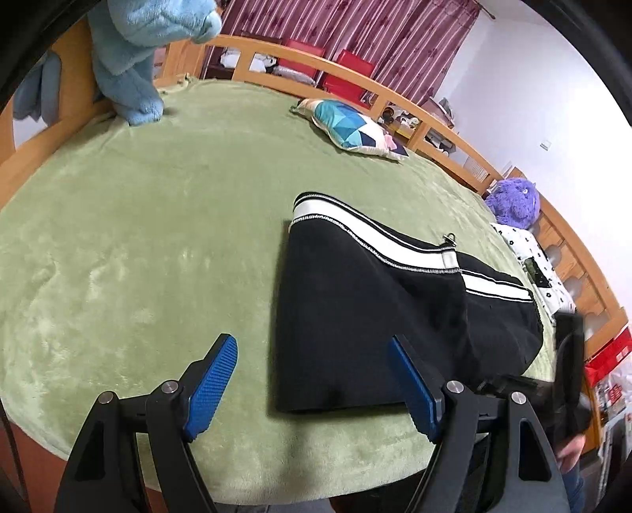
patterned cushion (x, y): x=351, y=126
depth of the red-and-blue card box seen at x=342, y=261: not in frame
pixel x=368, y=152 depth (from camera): 26 in
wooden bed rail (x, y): x=355, y=79
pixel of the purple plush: x=513, y=201
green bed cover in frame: yes
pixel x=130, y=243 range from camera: 8 in
